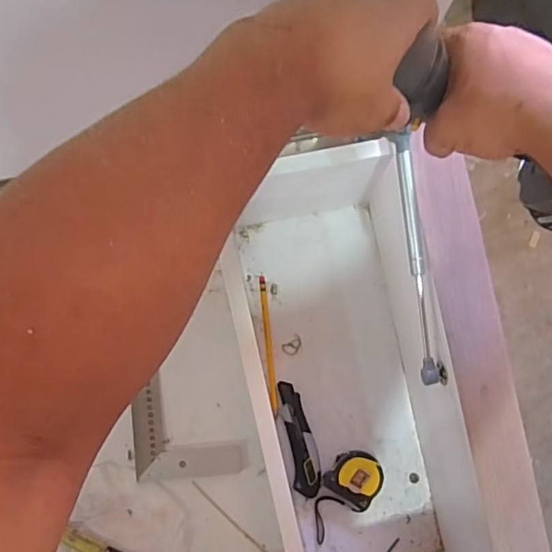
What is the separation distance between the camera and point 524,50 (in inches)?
13.85

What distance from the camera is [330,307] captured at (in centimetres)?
73.1

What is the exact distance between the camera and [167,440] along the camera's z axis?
68.3cm

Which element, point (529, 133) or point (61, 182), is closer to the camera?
point (61, 182)

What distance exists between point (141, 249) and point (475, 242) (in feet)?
1.486

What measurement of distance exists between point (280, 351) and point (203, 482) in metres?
0.200

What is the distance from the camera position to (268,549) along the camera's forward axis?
0.661 metres

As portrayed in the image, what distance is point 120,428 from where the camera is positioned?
0.686m

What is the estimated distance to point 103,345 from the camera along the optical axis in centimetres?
18.8

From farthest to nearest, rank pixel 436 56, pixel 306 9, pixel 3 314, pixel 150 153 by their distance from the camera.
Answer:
pixel 436 56
pixel 306 9
pixel 150 153
pixel 3 314

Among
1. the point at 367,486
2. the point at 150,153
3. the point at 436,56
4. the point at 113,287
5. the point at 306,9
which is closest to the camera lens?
the point at 113,287

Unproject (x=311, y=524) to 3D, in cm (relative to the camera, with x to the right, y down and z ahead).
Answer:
(4.7, 33.3, 66.7)

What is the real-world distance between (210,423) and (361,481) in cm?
21.2

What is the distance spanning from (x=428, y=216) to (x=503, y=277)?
95.6cm

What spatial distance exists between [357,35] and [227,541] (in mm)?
601

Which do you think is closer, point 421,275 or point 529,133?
point 529,133

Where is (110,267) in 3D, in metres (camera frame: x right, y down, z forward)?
(-0.055, -0.001, 0.188)

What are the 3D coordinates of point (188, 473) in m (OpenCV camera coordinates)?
(-0.114, 0.261, 0.676)

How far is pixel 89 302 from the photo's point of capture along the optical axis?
181mm

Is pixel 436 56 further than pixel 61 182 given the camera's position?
Yes

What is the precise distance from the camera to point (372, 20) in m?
0.321

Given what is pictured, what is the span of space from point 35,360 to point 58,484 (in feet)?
0.157

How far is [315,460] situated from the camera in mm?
668
